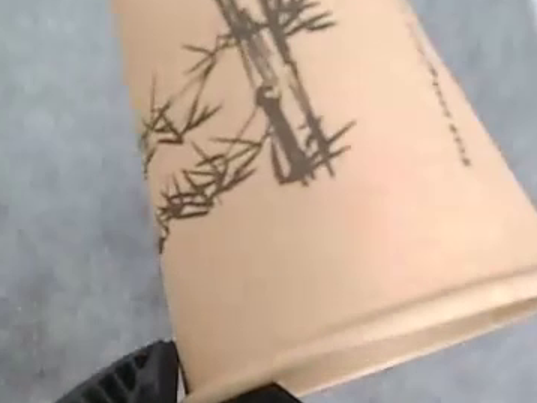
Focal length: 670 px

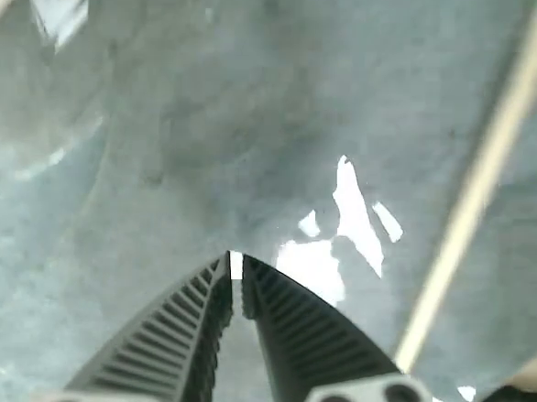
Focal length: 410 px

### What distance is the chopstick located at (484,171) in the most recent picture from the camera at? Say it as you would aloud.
thirteen centimetres

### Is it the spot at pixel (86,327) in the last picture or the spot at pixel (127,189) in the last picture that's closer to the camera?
the spot at pixel (127,189) in the last picture

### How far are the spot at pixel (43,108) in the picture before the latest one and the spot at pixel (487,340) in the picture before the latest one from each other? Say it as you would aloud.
twenty-seven centimetres

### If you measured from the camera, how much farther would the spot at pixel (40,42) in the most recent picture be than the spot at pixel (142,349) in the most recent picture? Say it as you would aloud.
three centimetres

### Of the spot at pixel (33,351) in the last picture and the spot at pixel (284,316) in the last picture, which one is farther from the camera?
the spot at pixel (33,351) in the last picture

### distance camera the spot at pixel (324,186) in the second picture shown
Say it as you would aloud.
thirteen centimetres

